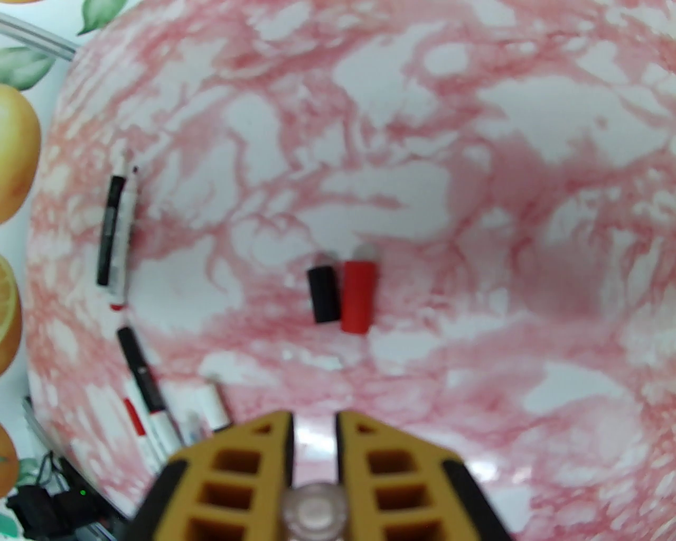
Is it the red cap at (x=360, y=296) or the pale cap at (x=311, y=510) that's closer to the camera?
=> pale cap
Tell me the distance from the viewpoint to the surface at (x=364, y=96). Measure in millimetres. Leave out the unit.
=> 200
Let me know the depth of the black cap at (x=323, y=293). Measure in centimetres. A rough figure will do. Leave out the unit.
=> 19
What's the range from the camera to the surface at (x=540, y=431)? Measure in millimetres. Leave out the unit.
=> 141
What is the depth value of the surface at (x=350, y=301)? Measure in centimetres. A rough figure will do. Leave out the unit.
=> 18
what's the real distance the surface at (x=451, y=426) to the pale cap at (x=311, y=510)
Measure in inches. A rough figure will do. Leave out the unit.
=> 6
